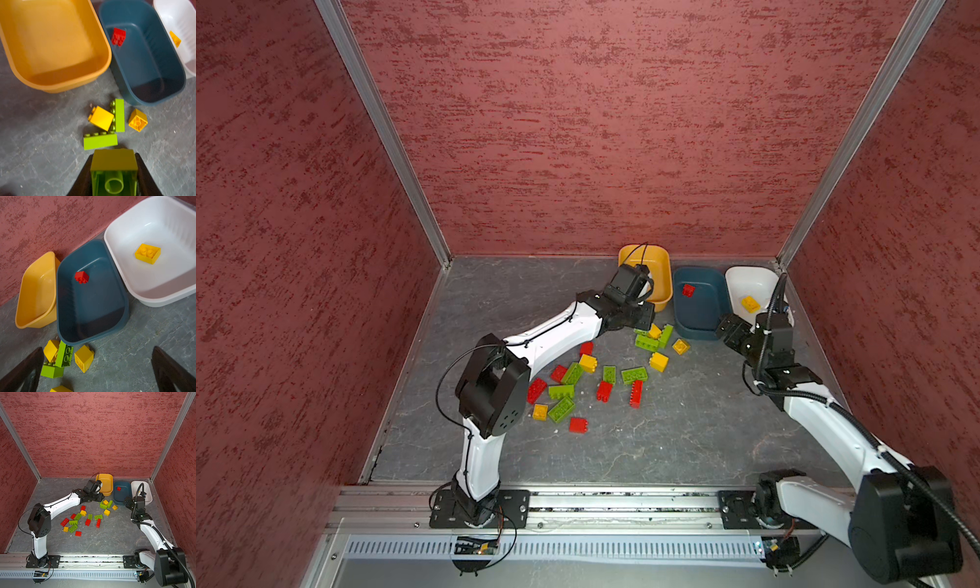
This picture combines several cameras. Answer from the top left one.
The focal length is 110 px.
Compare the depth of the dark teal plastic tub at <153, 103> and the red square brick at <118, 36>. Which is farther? red square brick
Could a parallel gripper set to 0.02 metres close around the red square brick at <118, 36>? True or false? False.
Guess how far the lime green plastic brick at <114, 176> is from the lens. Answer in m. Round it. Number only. 0.07
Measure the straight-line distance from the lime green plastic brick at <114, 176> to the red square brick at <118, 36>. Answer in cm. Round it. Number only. 28
